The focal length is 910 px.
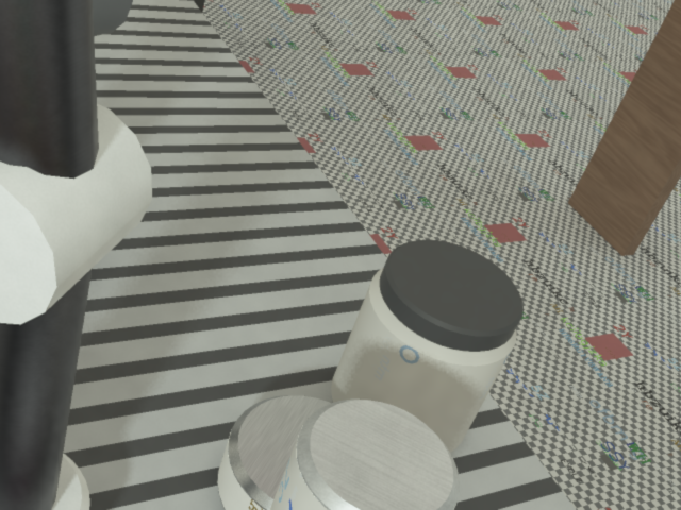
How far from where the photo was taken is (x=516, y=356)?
5.508ft

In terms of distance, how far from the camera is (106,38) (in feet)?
2.72

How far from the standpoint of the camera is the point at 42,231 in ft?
0.87

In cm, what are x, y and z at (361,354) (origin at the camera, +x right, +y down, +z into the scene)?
(1.1, 5.5, 50.5)

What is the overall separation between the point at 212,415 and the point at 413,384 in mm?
115

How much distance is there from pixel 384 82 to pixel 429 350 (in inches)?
80.59

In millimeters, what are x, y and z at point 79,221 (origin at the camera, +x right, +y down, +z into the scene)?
(-81, -10, 281)

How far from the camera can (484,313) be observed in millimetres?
482

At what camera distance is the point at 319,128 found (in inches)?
84.73

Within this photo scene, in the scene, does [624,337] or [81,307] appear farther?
[624,337]

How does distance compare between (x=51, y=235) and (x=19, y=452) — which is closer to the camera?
(x=51, y=235)

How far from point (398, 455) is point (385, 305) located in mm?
143

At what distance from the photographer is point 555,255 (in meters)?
2.00

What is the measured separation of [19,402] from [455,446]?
0.28m

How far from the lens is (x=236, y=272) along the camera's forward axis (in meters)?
0.62

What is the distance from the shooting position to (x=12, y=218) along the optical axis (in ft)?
0.88
